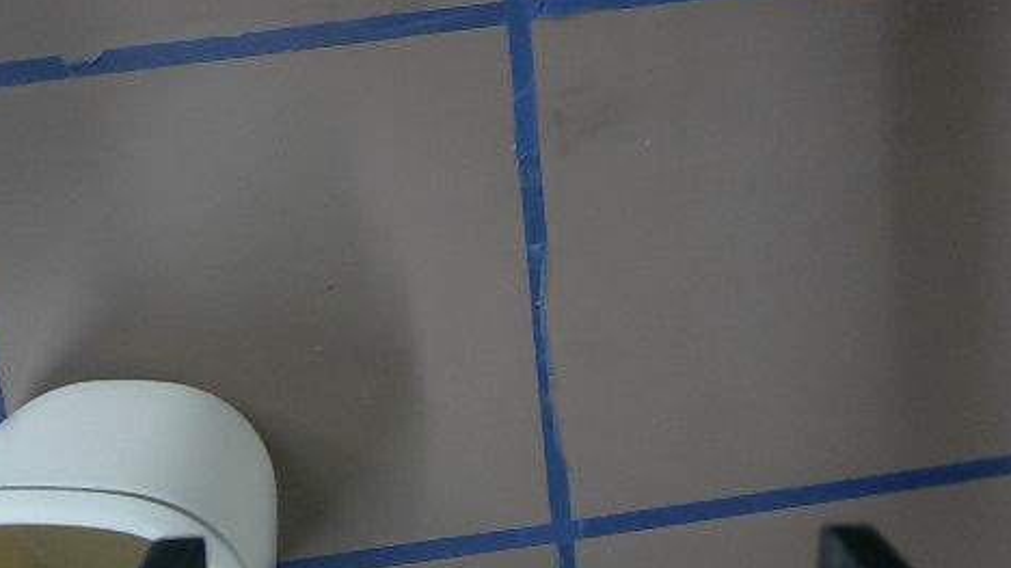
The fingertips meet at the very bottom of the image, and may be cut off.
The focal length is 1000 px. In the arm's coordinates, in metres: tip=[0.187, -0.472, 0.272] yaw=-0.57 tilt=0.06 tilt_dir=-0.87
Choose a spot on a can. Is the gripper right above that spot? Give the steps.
Can: pixel (93, 482)
Spot straight below the gripper: (426, 253)
Error right in the picture ≈ -0.110 m
Error up in the picture ≈ -0.048 m
Picture right, in the arm's axes = (cos(yaw), sin(yaw)) = (cos(-0.57), sin(-0.57)) = (0.842, -0.540)
Picture up, in the arm's axes = (-sin(yaw), cos(yaw)) = (0.540, 0.842)
Move = error right · picture right + error up · picture up = -0.110 · (0.842, -0.540) + (-0.048) · (0.540, 0.842) = (-0.119, 0.019) m
New position = tip + move = (0.187, -0.472) + (-0.119, 0.019) = (0.068, -0.453) m
Length of the move = √((-0.119)² + 0.019²) = 0.121 m
Lined up (within 0.02 m)? 0.121 ≥ 0.02, so no
